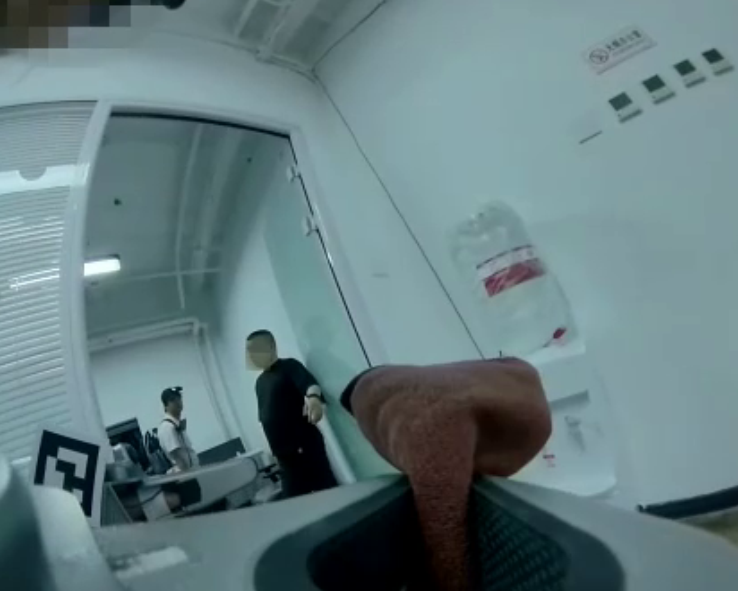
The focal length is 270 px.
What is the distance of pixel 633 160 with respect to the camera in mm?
531

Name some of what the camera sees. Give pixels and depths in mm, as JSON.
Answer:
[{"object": "dispenser", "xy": [572, 403], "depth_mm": 495}, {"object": "cloth", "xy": [437, 471], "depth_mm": 82}]

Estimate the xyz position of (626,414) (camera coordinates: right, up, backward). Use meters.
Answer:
(0.803, -0.363, -0.554)

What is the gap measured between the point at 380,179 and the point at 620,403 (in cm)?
136.8

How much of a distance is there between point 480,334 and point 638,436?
0.684 metres

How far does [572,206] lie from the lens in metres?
0.687

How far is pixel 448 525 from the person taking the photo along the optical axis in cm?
7.5

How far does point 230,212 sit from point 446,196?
289.1 cm

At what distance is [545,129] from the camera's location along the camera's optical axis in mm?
727

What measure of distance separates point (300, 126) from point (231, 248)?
2096 millimetres

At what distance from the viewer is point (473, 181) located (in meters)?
0.944

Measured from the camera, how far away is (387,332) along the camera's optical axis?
1139 mm

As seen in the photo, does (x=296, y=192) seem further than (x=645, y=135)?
Yes

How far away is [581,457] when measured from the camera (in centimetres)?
47.9

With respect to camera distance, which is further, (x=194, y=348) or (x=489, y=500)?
(x=194, y=348)

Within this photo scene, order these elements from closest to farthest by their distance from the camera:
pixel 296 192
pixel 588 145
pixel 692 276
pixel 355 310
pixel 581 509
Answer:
1. pixel 581 509
2. pixel 692 276
3. pixel 588 145
4. pixel 355 310
5. pixel 296 192

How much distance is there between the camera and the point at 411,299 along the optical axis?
121.2 centimetres

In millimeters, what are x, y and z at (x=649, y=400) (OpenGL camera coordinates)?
(841, -297, -500)
